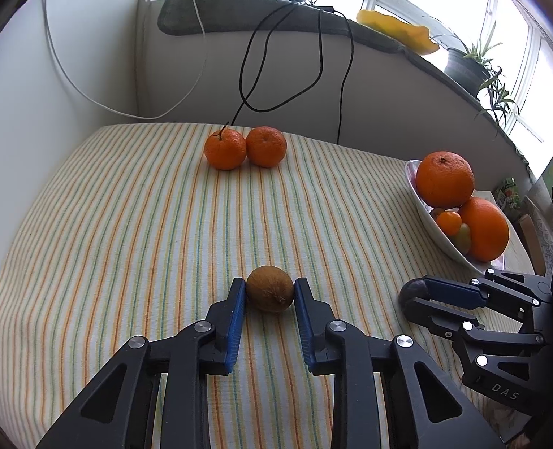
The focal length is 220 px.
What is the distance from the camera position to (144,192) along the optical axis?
152mm

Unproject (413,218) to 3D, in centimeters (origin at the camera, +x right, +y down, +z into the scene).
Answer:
(14.7, -0.6, 20.6)

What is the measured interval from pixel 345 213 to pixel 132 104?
40.1cm

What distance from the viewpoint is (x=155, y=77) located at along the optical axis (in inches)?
11.25

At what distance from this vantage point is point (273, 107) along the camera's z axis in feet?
1.176

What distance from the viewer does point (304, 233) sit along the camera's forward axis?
0.159 metres

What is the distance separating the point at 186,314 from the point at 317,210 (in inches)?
4.90

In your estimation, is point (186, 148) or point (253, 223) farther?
point (186, 148)

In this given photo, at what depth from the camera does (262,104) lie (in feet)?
1.161

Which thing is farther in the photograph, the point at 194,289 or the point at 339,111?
the point at 339,111

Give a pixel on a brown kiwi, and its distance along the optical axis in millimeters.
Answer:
(269, 288), 107 millimeters

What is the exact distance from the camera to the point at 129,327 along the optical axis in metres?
0.089

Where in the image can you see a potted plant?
(470,65)

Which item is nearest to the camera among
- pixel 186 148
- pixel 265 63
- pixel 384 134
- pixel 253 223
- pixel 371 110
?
pixel 253 223

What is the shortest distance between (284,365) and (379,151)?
0.484 m

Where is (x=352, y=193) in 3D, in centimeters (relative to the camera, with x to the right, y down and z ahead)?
(7.5, -3.1, 20.7)

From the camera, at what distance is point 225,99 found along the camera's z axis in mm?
341

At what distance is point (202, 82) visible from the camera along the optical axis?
31.0cm

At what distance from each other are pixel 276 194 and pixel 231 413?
15.7 centimetres
